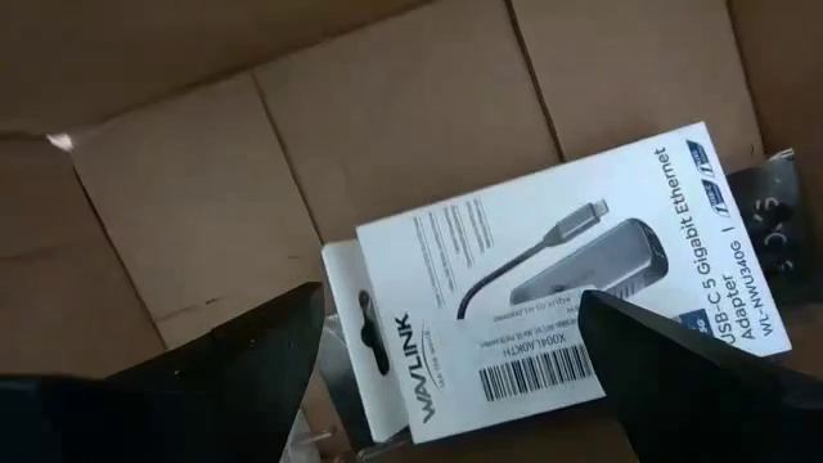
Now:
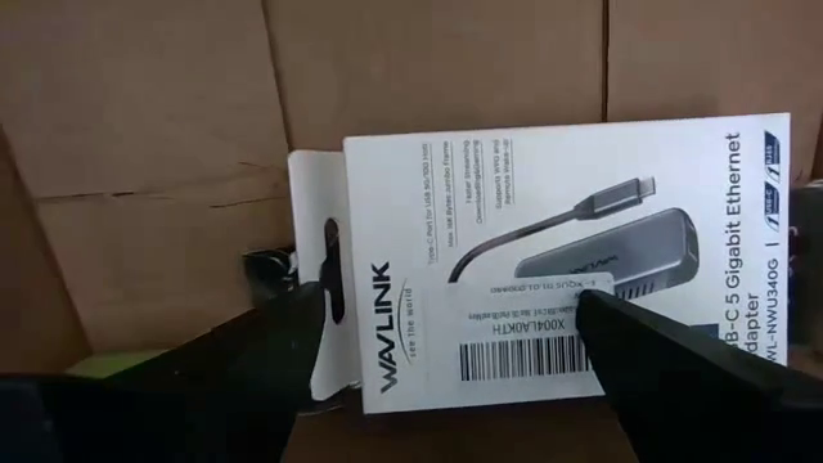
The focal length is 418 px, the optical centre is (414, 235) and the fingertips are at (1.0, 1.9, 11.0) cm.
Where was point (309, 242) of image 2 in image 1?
[349, 312]
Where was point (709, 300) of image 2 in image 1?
[688, 289]
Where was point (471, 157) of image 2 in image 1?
[452, 219]
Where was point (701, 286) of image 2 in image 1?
[676, 278]
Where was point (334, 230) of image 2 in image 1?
[368, 300]
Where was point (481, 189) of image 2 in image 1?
[465, 241]
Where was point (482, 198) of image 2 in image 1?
[468, 248]
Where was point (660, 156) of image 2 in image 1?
[603, 181]
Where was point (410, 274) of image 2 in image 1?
[426, 319]
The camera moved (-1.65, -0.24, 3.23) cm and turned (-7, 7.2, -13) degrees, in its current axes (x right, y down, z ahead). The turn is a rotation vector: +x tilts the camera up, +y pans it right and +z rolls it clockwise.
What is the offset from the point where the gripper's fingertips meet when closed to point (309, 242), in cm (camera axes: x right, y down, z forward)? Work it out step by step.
In image 1: (349, 312)
Lens distortion: small
With the camera's turn undone = (349, 312) rotated by (7, -7.2, 13) degrees = (285, 239)
Disparity in x = 285 − 309 = -24 px
Pixels from centre = 285 − 414 = -129 px
Depth = (focal length × move right − pixels from centre × move ahead) / disparity = (418 × (-1.65) − (-129) × 3.23) / (-24) = (-689.7 − (-416.67)) / (-24) = -273.03 / (-24) = 11.4 cm
Right of the camera = (x − centre x) × depth / focal length = (309 − 414) × 11.4 / 418 = -2.9 cm
Down from the camera = (y − centre y) × depth / focal length = (242 − 235) × 11.4 / 418 = 0.2 cm
Offset = (right, down, depth) − fingertips = (-2.9, 0.2, 11.4) − (1.0, 1.9, 11.0) = (-3.9, -1.7, 0.4) cm
Between the fingers? maybe
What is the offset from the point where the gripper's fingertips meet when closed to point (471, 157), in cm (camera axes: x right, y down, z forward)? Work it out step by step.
In image 1: (452, 219)
Lens distortion: small
With the camera's turn undone = (452, 219) rotated by (7, -7.2, 13) degrees = (408, 171)
Disparity in x = 408 − 471 = -63 px
Pixels from centre = 408 − 414 = -6 px
Depth = (focal length × move right − pixels from centre × move ahead) / disparity = (418 × (-1.65) − (-6) × 3.23) / (-63) = (-689.7 − (-19.38)) / (-63) = -670.32 / (-63) = 10.6 cm
Right of the camera = (x − centre x) × depth / focal length = (471 − 414) × 10.6 / 418 = 1.4 cm
Down from the camera = (y − centre y) × depth / focal length = (157 − 235) × 10.6 / 418 = -2.0 cm
Offset = (right, down, depth) − fingertips = (1.4, -2.0, 10.6) − (1.0, 1.9, 11.0) = (0.4, -3.9, -0.4) cm
Between the fingers? no
